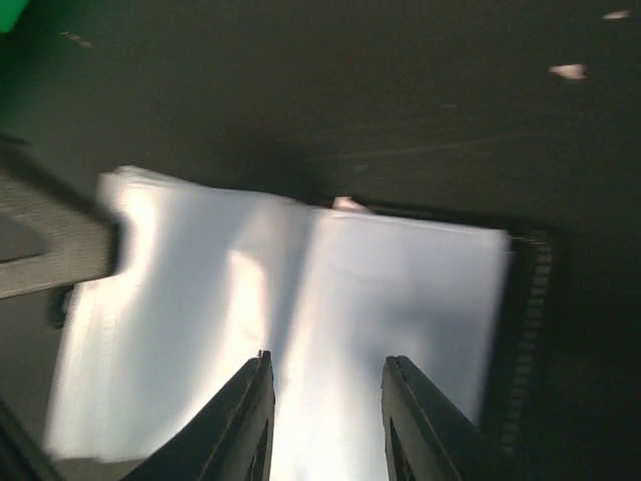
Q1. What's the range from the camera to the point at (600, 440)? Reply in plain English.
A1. 0.095 m from the camera.

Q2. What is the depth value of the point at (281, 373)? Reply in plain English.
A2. About 0.136 m.

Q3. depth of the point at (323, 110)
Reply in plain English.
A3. 0.149 m, roughly.

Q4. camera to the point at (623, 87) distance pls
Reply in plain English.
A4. About 0.104 m from the camera.

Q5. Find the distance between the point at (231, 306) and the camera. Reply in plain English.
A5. Close to 0.142 m.

